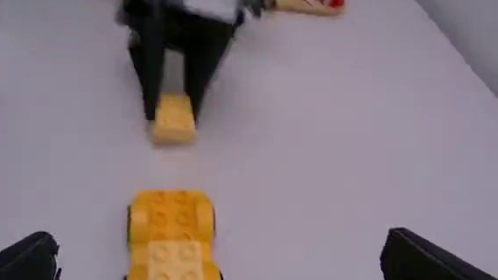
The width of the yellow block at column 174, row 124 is 0.032 meters.
